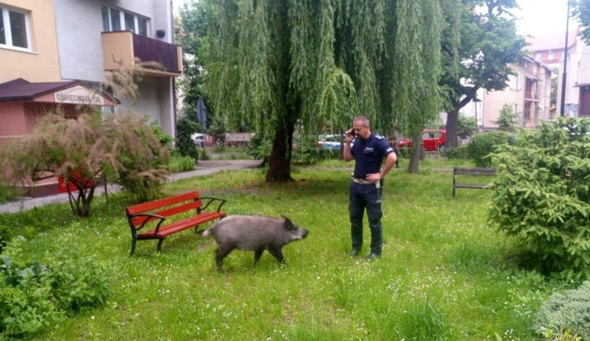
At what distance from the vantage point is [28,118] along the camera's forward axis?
12083mm

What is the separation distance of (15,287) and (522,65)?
178 ft

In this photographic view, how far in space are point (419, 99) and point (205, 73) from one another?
648 centimetres

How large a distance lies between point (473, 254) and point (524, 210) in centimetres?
124

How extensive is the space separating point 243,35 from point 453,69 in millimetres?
7772

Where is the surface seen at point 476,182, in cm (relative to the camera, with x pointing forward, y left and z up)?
(1373, -565, -36)

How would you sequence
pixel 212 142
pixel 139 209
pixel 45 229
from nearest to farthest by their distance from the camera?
pixel 139 209 < pixel 45 229 < pixel 212 142

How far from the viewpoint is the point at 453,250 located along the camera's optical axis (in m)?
6.57

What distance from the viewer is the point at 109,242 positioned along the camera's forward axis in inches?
293

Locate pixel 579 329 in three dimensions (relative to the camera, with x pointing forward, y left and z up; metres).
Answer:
(3.74, -2.41, -1.35)

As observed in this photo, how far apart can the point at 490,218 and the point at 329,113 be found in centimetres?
505

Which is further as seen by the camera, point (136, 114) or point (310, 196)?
point (310, 196)

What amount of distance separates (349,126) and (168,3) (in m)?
13.4

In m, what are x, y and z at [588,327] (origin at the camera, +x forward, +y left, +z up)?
(3.74, -2.48, -1.33)

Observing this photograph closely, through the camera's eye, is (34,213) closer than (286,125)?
Yes

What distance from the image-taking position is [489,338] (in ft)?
13.7

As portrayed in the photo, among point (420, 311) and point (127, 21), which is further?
point (127, 21)

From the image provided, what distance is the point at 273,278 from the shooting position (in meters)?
5.65

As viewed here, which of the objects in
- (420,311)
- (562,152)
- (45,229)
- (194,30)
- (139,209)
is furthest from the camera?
(194,30)

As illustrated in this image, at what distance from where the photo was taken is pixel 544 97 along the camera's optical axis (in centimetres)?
6483

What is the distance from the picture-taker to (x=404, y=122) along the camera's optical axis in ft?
35.9

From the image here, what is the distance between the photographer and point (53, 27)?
1437 cm

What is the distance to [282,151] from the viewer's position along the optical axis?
13.9 meters
